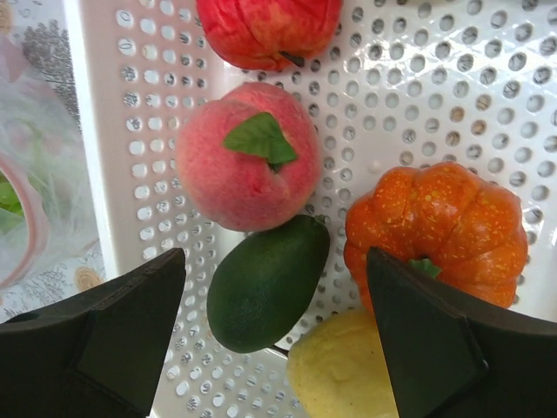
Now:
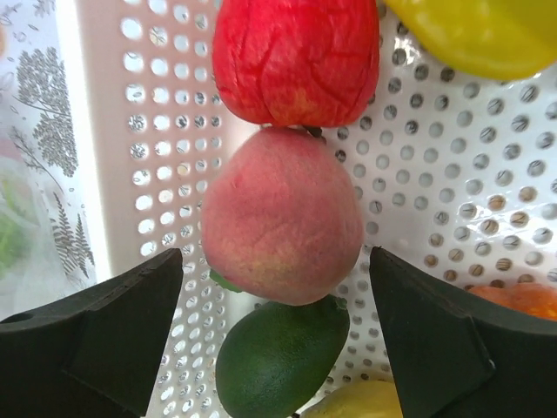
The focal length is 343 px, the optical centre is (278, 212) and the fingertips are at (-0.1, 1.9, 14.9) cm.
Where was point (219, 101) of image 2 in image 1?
[204, 44]
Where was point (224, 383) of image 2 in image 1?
[214, 303]
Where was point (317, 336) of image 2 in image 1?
[298, 247]
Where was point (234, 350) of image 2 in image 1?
[222, 275]
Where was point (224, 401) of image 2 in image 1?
[214, 322]
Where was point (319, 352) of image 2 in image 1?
[302, 262]
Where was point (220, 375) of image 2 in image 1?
[211, 298]
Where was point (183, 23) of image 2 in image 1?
out of view
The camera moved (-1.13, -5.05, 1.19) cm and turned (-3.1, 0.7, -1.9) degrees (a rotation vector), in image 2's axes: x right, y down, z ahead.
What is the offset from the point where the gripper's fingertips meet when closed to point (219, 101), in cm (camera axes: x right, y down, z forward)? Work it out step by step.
Match in image 1: (204, 44)
Lens distortion: small
Corrected for the turn = (204, 44) rotated by (3.1, -0.7, 1.9) degrees = (203, 17)
Parallax in y = 17 - 101 = -84 px
Pixels from centre = 17 - 212 = -195 px
Depth = (focal length * move down - pixels from centre * move ahead) / parallax = (343 * (-5.05) - (-195) * 1.19) / (-84) = (-1732.15 - (-232.05)) / (-84) = -1500.1 / (-84) = 17.9 cm
Right of the camera = (x - centre x) * depth / focal length = (219 - 278) * 17.9 / 343 = -3.1 cm
Down from the camera = (y - centre y) * depth / focal length = (101 - 212) * 17.9 / 343 = -5.8 cm
From the fingertips = (right, down, depth) - fingertips = (-3.1, -5.8, 17.9) - (-0.1, 1.9, 14.9) = (-3.0, -7.7, 3.0) cm
Between the fingers? no
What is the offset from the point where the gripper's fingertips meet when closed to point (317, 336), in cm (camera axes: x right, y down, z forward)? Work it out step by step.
Match in image 1: (298, 247)
Lens distortion: small
Corrected for the turn = (298, 247) rotated by (3.1, -0.7, 1.9) degrees = (293, 229)
Parallax in y = 229 - 336 = -107 px
Pixels from centre = 229 - 212 = 17 px
Depth = (focal length * move down - pixels from centre * move ahead) / parallax = (343 * (-5.05) - 17 * 1.19) / (-107) = (-1732.15 - 20.23) / (-107) = -1752.38 / (-107) = 16.4 cm
Right of the camera = (x - centre x) * depth / focal length = (317 - 278) * 16.4 / 343 = 1.9 cm
Down from the camera = (y - centre y) * depth / focal length = (336 - 212) * 16.4 / 343 = 5.9 cm
From the fingertips = (right, down, depth) - fingertips = (1.9, 5.9, 16.4) - (-0.1, 1.9, 14.9) = (2.0, 4.0, 1.5) cm
Between the fingers? no
